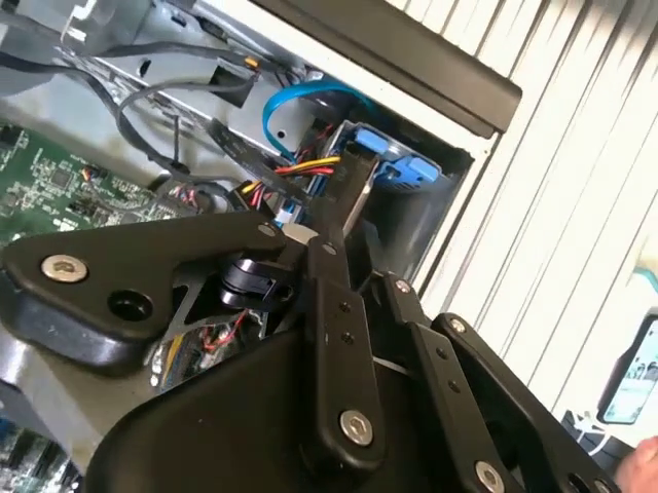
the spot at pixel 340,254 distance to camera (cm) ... 12.0
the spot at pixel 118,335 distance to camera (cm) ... 6.3
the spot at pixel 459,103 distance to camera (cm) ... 20.0
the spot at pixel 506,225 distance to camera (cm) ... 40.9
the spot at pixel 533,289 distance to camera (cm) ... 42.0
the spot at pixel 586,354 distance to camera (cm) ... 43.7
